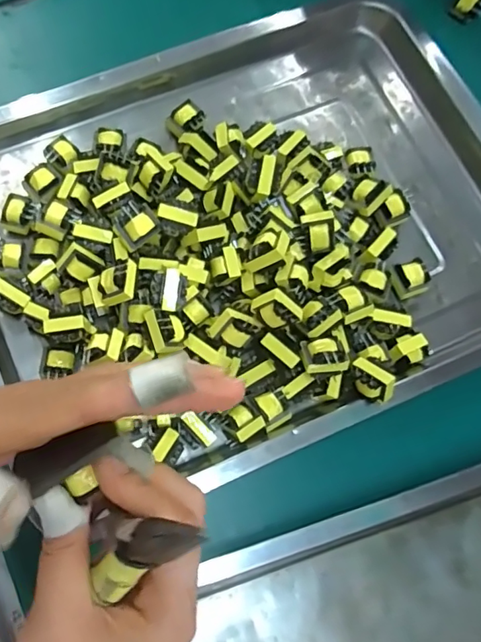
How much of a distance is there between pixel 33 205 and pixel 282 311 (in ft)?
0.585

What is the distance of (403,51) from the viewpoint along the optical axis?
16.85 inches

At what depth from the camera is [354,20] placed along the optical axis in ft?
1.389

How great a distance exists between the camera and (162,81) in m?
0.381

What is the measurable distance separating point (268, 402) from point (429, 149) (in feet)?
0.775

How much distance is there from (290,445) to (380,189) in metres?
0.181

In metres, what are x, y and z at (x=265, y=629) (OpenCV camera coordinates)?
(0.011, 0.178, 0.287)

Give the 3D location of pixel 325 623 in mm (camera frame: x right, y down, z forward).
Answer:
(46, 177, 297)

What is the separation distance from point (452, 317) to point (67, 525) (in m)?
0.292

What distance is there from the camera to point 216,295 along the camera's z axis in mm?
333

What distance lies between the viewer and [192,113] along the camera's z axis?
0.365m

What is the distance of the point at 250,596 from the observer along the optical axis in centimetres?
28.9

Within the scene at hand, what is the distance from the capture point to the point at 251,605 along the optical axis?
0.945 feet

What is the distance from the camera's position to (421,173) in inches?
16.20

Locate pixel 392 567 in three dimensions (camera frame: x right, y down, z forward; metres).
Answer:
(0.086, 0.149, 0.315)

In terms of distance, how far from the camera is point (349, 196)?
368 mm

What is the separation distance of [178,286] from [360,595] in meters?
0.212

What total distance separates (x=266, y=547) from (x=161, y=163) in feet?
0.790
